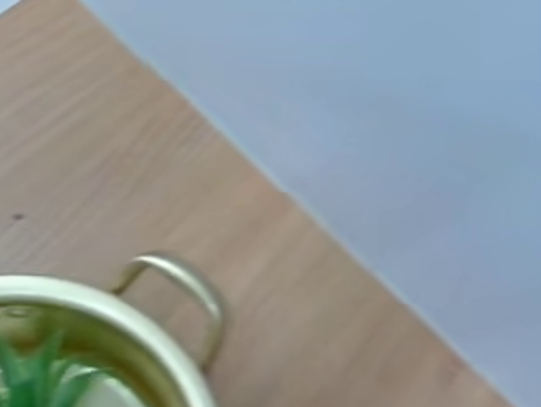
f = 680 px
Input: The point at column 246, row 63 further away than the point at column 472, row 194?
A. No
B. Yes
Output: B
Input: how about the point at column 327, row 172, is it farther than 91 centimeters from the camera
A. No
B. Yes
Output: A
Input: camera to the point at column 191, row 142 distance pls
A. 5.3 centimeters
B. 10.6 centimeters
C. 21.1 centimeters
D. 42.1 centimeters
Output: D
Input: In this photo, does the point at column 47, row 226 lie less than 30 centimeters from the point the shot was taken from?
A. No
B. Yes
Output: A
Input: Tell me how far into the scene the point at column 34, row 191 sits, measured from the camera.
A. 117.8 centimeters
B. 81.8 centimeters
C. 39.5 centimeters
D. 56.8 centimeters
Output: C
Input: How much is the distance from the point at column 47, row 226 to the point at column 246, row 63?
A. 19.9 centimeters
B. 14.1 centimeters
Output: B
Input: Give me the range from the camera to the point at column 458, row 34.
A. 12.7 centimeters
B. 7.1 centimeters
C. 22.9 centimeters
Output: C
